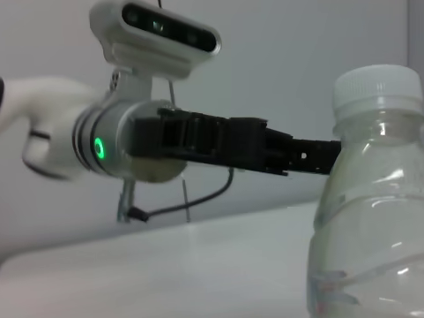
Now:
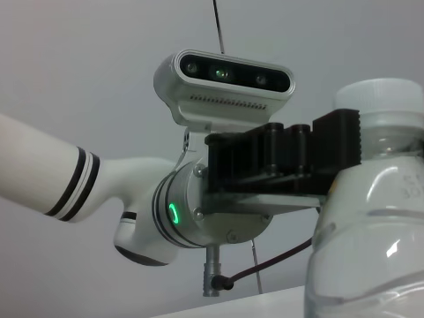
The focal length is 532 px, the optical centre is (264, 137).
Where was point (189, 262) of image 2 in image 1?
[119, 191]
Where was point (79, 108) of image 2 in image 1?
[4, 30]
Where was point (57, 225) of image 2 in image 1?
out of view
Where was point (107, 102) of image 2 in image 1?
[35, 26]
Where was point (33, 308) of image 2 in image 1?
out of view
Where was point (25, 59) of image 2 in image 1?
out of view
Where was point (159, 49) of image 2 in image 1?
out of view
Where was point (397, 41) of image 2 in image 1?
out of view
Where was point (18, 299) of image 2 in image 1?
out of view
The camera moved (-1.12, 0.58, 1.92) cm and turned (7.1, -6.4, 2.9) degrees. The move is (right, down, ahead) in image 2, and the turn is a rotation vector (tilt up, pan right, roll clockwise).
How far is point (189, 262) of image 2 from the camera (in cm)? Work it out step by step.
In image 1: (119, 191)
Lens distortion: small
Without the rotation = (119, 191) rotated by (-7.1, 6.4, -2.9) degrees = (183, 263)
Disparity in x = 183 - 189 = -6 px, too small to triangulate
Estimated depth ~ 75.2 cm
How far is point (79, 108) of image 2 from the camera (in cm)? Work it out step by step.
In image 1: (4, 30)
Lens distortion: small
Without the rotation = (4, 30) rotated by (-7.1, 6.4, -2.9) degrees = (74, 112)
Disparity in x = 74 - 79 = -5 px, too small to triangulate
Estimated depth ~ 71.8 cm
